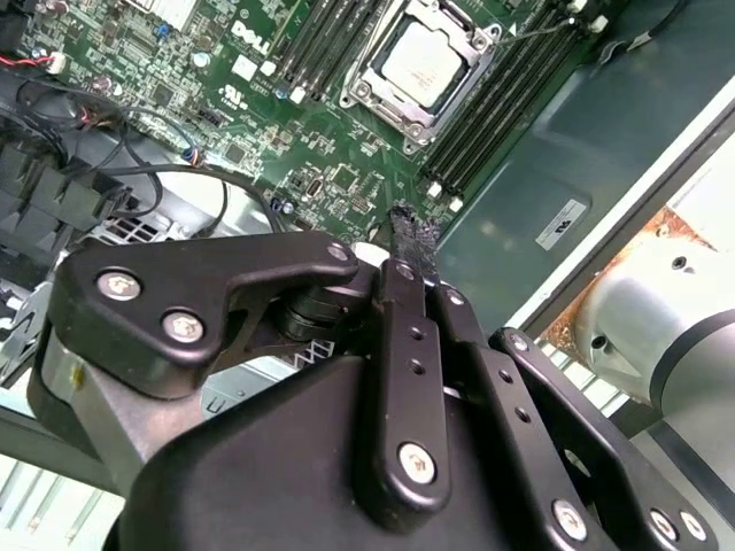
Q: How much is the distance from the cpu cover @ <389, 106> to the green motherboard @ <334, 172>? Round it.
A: 6 cm
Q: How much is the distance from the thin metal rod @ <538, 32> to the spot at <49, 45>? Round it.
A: 31 cm
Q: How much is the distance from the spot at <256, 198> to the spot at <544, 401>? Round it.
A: 26 cm
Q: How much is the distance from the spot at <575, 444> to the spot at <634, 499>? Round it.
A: 2 cm
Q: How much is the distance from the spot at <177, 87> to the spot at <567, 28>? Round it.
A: 26 cm
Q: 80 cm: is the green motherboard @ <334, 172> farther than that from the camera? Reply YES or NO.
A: NO
